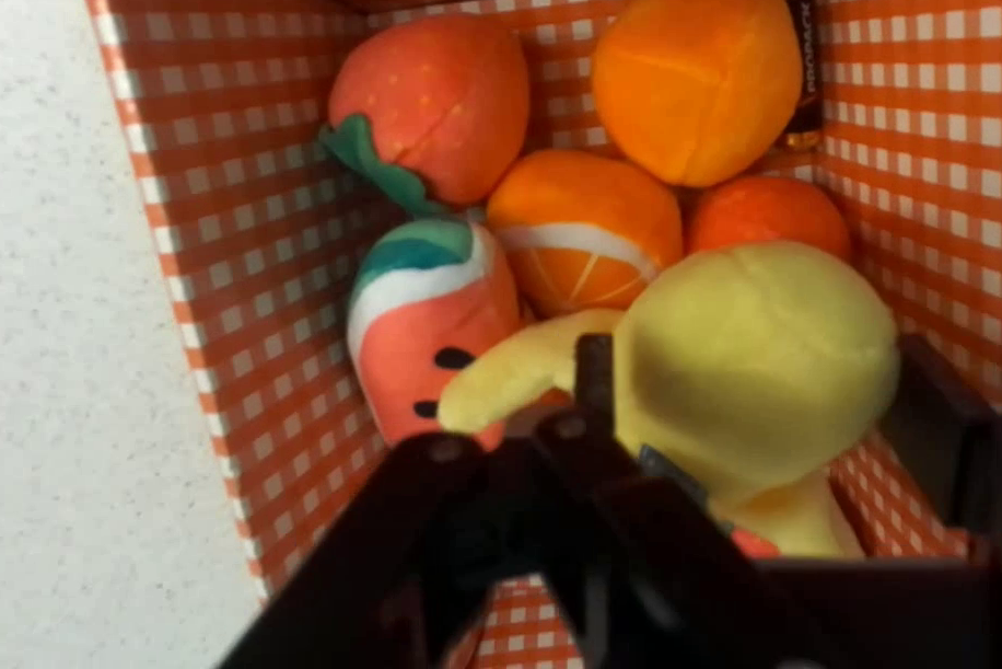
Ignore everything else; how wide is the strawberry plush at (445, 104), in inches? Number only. 1.8
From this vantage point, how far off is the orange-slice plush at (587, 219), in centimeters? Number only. 20.7
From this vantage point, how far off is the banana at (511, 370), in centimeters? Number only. 19.2
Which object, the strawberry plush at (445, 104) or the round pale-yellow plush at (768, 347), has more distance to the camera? strawberry plush
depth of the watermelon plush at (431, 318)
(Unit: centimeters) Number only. 18.7
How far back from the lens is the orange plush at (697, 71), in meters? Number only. 0.196
